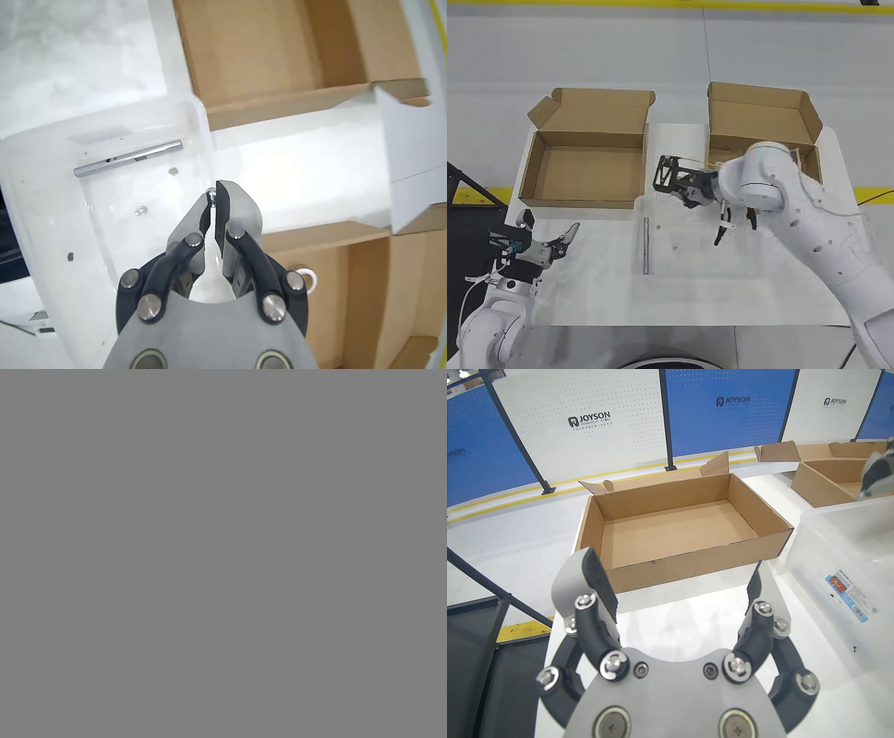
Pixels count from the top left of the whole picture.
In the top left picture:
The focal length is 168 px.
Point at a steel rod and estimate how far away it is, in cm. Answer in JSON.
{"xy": [127, 158], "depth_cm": 23.1}
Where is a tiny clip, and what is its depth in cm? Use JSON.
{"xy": [140, 210], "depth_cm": 24.7}
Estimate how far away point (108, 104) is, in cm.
23.3
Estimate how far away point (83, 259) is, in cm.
23.8
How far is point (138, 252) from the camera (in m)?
0.25
